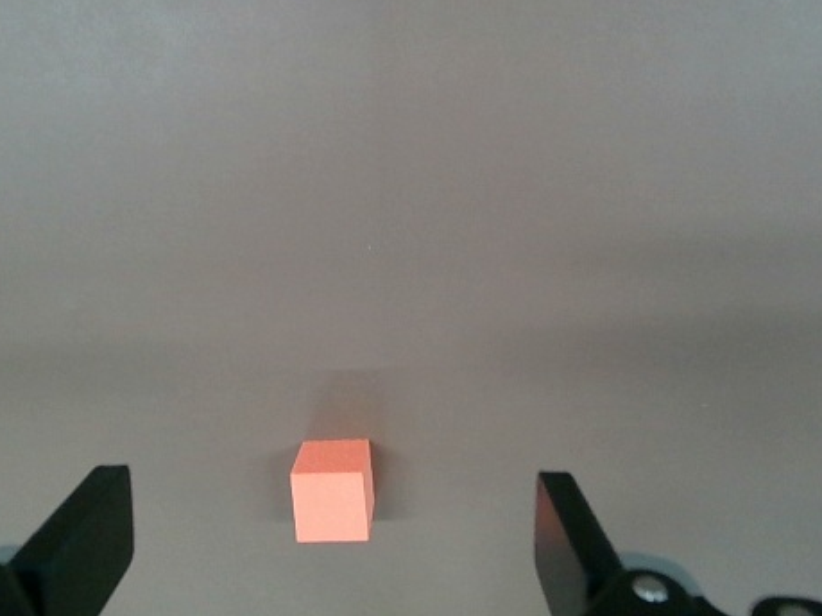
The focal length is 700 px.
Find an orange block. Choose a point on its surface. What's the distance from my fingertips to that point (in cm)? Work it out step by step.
Where the fingertips would meet: at (340, 484), depth ≈ 16.4 cm
Orange block: at (332, 475), depth ≈ 56.9 cm
Ahead = object depth - fingertip depth = 56.9 - 16.4 = 40.5 cm
Right of the fingertips ≈ -3.3 cm
Down from the fingertips ≈ 14.1 cm
Distance = sqrt(ahead^2 + right^2 + down^2) = sqrt(40.5^2 + (-3.3)^2 + 14.1^2) = 43.0 cm
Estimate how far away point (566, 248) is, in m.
0.578
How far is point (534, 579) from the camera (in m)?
0.643
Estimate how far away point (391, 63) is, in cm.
55.5
